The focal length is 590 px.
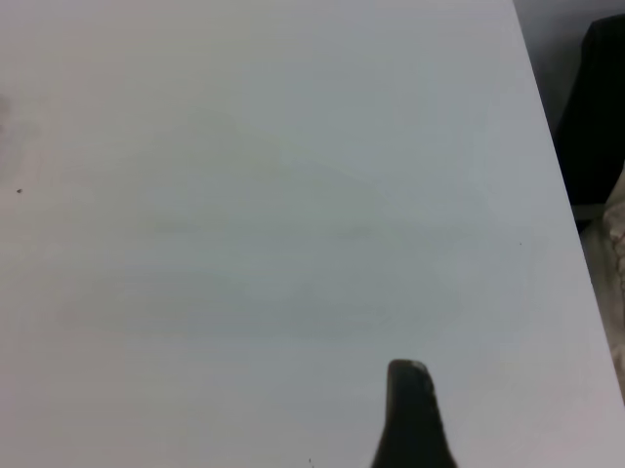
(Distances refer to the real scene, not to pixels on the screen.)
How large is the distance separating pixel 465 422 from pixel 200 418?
0.662ft

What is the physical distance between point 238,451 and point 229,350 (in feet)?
0.257

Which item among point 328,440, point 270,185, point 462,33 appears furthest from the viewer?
point 462,33

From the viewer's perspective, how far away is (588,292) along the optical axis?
0.522m

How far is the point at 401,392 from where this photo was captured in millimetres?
110

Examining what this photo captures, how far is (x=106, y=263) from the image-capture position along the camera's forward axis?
510 mm

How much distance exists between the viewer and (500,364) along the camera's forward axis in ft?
1.587

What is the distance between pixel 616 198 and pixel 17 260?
2.369ft

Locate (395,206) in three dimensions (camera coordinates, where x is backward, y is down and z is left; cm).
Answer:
(-55.5, -3.1, -8.3)

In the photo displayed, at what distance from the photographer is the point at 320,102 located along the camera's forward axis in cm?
61.2

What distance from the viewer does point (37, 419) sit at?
44.3 centimetres

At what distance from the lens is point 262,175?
1.850ft

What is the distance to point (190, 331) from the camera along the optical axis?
48.4 cm

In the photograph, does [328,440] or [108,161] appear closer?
[328,440]

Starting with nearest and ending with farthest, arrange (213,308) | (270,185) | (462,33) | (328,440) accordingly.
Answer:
(328,440)
(213,308)
(270,185)
(462,33)

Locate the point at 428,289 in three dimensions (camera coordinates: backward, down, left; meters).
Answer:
(-0.515, 0.043, -0.105)

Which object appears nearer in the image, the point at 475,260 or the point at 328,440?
the point at 328,440

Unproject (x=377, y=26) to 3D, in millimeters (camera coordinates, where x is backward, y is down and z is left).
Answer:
(-671, -239, -79)

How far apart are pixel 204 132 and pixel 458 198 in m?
0.254

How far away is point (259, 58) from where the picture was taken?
0.638 meters

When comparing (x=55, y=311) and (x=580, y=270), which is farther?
(x=580, y=270)

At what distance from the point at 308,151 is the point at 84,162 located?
0.211m

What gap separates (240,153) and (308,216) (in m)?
0.096
